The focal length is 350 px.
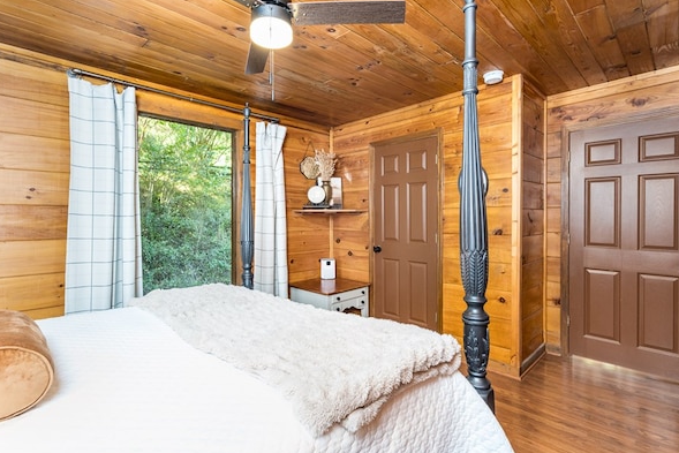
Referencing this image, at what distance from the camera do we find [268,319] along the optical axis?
1.62m

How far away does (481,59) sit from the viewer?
7.73 feet

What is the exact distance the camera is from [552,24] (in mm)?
1950

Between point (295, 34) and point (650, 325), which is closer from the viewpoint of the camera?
point (295, 34)

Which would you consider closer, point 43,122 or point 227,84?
point 43,122

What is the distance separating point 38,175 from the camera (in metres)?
2.17

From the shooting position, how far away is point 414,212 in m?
3.29

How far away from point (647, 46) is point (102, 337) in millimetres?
3374

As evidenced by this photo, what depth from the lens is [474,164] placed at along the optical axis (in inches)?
49.7

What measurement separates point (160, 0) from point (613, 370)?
3881mm

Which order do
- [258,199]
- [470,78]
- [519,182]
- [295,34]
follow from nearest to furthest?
1. [470,78]
2. [295,34]
3. [519,182]
4. [258,199]

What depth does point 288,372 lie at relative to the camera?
1.04m

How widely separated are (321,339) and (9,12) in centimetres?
220

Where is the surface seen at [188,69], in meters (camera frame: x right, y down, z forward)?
(-1.04, -1.08, 2.42)

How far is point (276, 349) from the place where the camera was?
1228 mm

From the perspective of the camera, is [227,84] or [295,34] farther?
[227,84]

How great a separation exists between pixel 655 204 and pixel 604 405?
1.49m

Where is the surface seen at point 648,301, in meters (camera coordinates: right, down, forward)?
(2.32, 0.56, 2.67)

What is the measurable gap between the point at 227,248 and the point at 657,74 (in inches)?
142

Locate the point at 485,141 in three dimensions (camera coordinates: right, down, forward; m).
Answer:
(1.16, -0.68, 2.80)

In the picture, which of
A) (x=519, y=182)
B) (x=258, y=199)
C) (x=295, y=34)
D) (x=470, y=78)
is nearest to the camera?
(x=470, y=78)

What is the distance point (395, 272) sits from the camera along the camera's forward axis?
3.46 metres

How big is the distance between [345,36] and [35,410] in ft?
6.82
